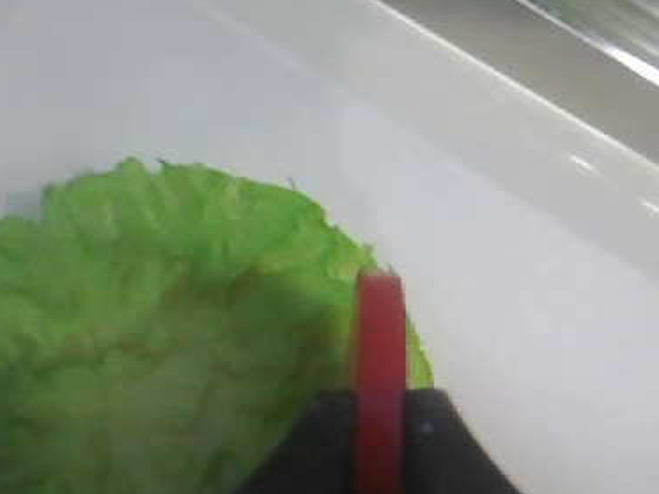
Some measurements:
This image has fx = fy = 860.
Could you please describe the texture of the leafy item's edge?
Its edge looks ruffled and uneven, with small ragged bumps.
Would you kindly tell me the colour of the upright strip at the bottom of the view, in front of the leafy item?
The strip is red.
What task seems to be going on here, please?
It looks like the gripper is being positioned over a piece of lettuce on a white surface, perhaps to pick it up or place something on it.
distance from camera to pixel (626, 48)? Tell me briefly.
Pixel (626, 48) has a depth from the camera of 20.6 centimeters.
